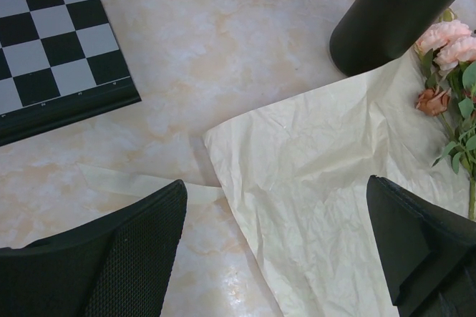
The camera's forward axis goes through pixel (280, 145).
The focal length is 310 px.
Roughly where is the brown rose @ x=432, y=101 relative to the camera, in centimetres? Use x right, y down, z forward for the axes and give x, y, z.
(20.8, -5.9, 42.1)

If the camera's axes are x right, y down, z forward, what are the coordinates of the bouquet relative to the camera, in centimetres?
(24.0, -13.2, 42.1)

